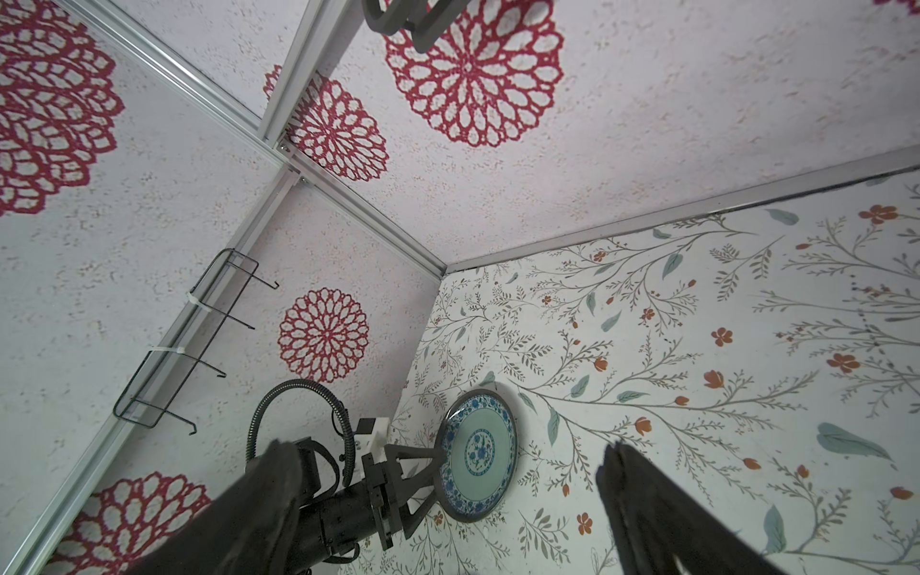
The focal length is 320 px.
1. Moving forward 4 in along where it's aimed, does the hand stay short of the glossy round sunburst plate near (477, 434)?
yes
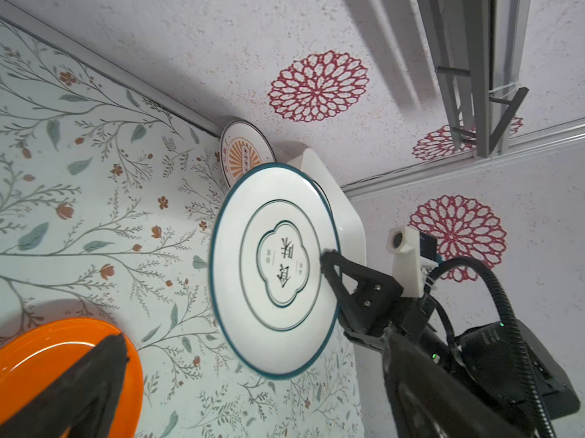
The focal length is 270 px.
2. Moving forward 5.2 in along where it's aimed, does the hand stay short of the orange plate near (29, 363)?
no
